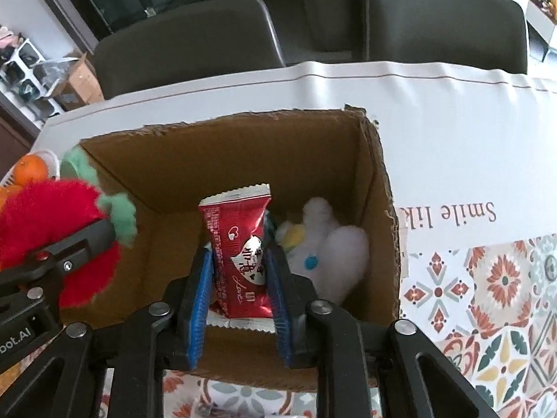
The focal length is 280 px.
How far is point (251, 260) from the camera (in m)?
0.113
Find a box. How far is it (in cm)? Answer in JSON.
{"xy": [307, 154], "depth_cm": 18.7}
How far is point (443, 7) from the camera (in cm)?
30.6
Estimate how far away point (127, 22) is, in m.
1.275
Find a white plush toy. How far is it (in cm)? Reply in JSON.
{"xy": [328, 252], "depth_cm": 16.3}
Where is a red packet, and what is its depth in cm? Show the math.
Position in the image: (234, 213)
Opposite edges: (234, 190), (235, 318)
Size in pixels = sqrt((235 - 234)^2 + (318 - 190)^2) = 128 px
True size ≈ 5.8 cm
Depth = focal length * true size / size in pixels = 280 * 5.8 / 128 = 12.7 cm
